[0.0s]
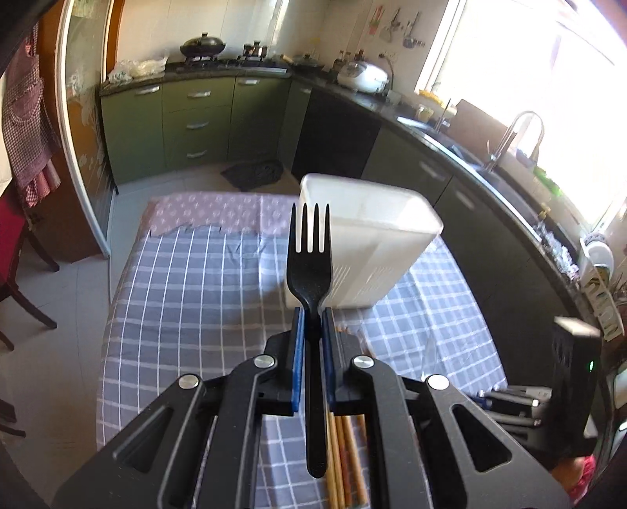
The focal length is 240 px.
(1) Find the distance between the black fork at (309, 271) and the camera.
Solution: It's roughly 134 mm from the lens.
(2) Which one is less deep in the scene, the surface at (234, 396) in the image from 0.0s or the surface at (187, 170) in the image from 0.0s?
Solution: The surface at (234, 396) in the image from 0.0s.
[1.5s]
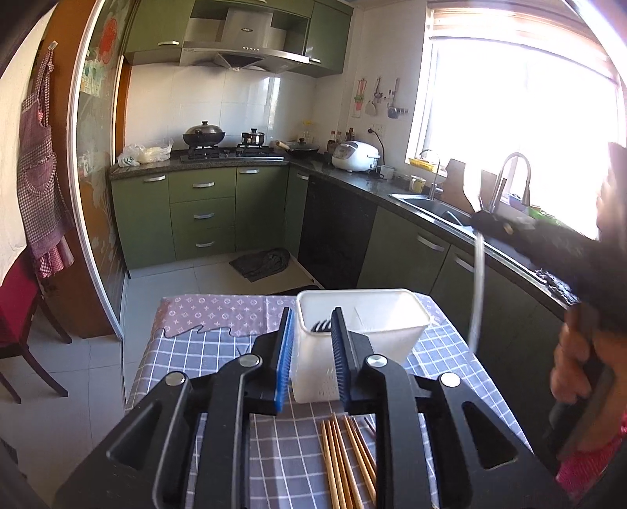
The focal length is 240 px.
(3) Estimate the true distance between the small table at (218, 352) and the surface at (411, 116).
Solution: About 1712 mm.
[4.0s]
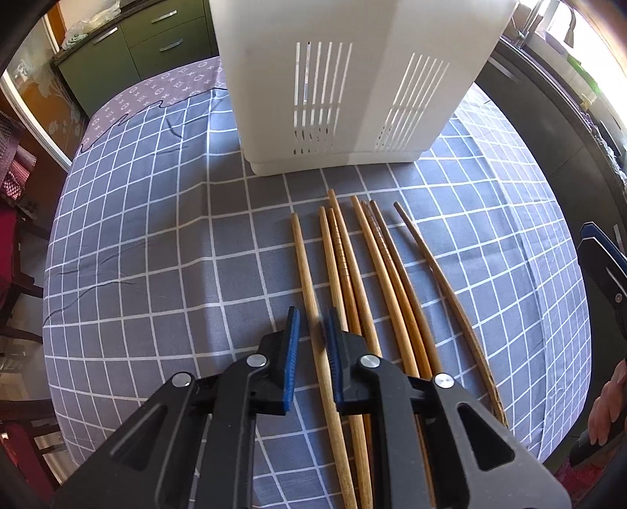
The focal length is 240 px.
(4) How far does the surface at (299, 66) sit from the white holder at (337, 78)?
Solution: Approximately 19 mm.
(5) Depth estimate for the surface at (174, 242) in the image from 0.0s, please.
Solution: I'd estimate 325 mm.
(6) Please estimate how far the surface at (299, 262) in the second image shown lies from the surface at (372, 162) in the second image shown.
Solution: approx 918 mm
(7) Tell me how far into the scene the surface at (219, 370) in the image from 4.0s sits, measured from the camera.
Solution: Roughly 117 mm from the viewpoint.
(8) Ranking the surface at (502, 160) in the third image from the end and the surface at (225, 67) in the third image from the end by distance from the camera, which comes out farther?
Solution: The surface at (225, 67) in the third image from the end, by depth.
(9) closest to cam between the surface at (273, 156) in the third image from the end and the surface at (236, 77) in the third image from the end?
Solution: Closer: the surface at (236, 77) in the third image from the end
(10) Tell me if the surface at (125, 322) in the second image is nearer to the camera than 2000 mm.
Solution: yep
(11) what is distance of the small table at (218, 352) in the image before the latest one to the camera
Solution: Roughly 341 mm from the viewpoint.
